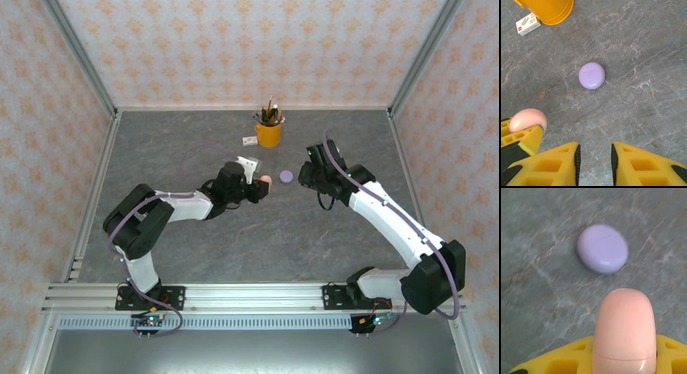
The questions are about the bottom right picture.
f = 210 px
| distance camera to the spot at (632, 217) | 25.2 cm |
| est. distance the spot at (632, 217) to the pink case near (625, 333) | 21.5 cm |
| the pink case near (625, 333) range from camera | 6.2 cm |
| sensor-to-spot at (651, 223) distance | 26.0 cm |
